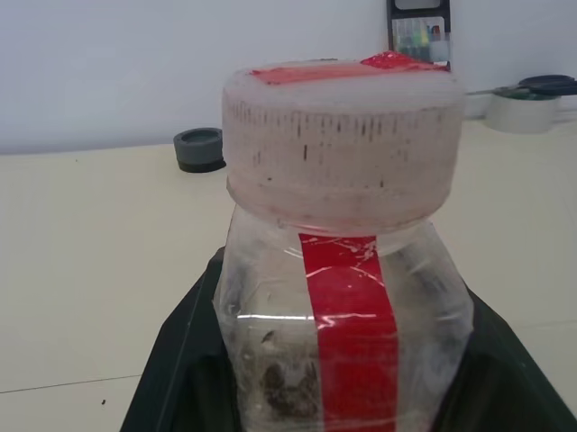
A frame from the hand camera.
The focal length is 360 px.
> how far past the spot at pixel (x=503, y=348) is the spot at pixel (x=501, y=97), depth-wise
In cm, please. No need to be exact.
44 centimetres more distance.
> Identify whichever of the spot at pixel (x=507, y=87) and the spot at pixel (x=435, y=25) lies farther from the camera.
The spot at pixel (x=507, y=87) sits farther back.
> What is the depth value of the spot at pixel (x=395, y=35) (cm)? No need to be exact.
That's 47 centimetres.
